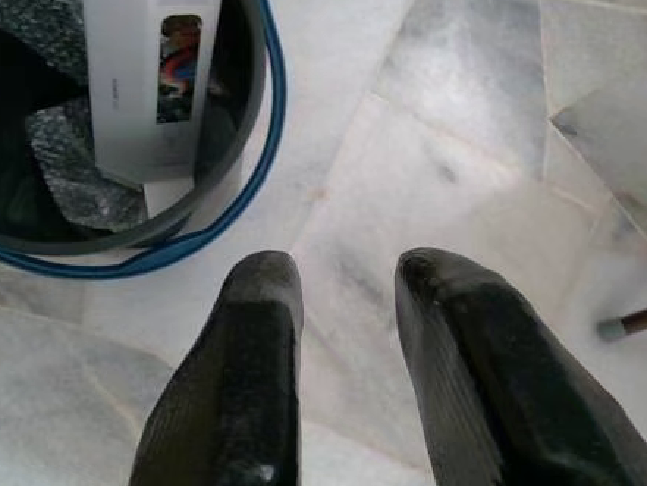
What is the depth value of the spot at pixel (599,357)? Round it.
Maybe 71 centimeters.
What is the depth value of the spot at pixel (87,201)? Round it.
Maybe 65 centimeters.
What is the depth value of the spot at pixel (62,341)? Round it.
Maybe 65 centimeters.
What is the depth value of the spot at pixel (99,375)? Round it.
Maybe 65 centimeters.
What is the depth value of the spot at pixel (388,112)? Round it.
Maybe 73 centimeters.
